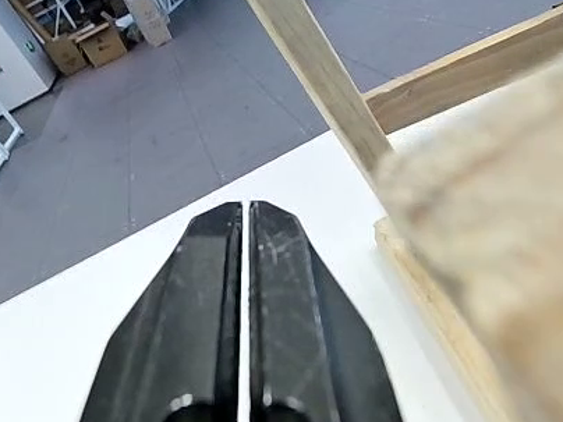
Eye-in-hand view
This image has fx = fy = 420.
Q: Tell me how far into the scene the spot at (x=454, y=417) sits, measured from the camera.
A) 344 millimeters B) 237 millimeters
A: B)
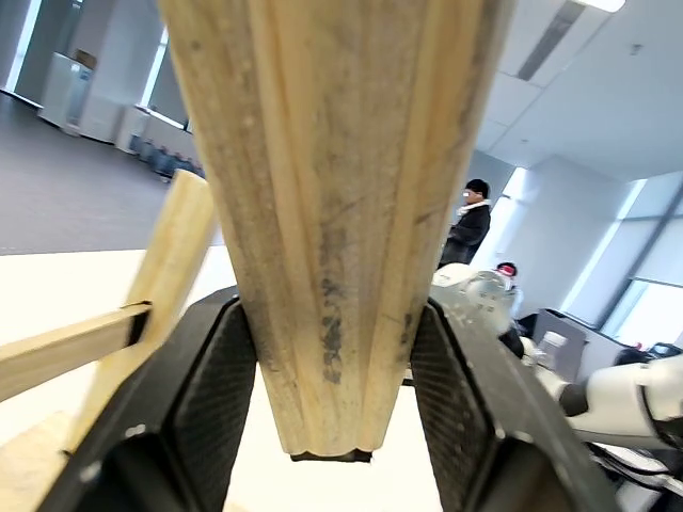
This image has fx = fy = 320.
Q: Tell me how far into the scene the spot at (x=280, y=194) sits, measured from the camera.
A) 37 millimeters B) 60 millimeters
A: B)
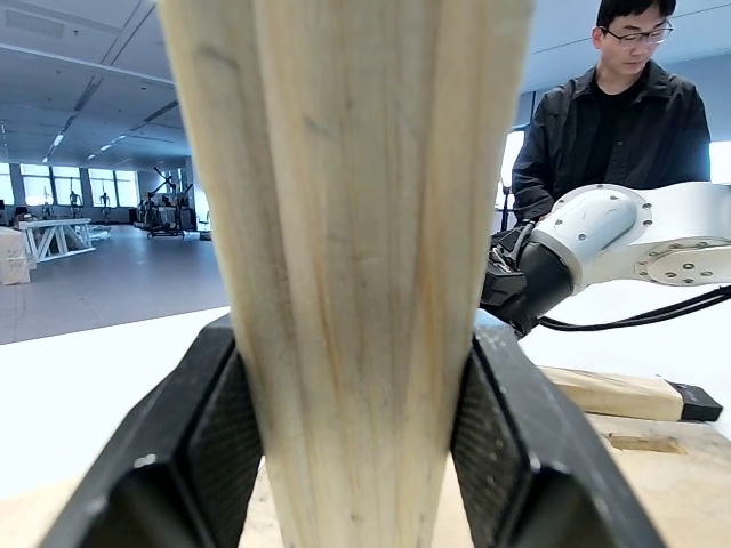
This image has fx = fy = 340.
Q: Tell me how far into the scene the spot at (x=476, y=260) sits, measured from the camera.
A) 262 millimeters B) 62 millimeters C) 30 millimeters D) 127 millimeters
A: B)
